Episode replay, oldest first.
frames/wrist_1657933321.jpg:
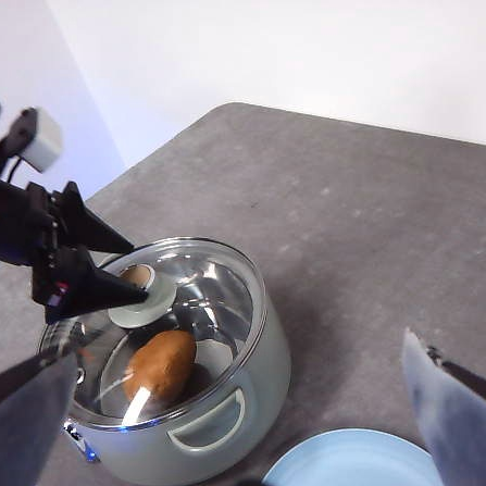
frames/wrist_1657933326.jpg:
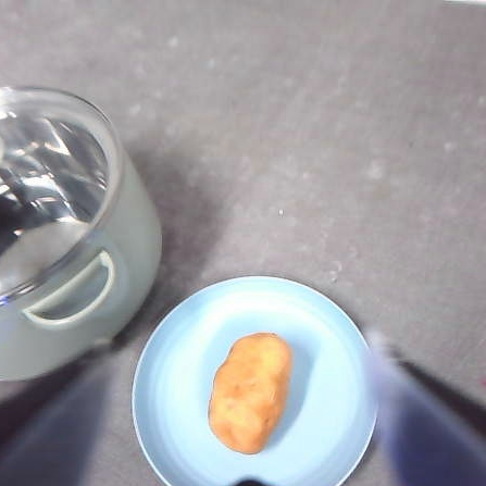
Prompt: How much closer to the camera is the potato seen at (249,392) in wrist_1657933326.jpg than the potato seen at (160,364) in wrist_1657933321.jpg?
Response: 131 millimetres.

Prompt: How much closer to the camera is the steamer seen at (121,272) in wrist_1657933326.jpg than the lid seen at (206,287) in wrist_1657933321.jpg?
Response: 180 millimetres.

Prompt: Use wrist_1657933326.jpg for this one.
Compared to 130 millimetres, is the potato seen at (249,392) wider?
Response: Nope.

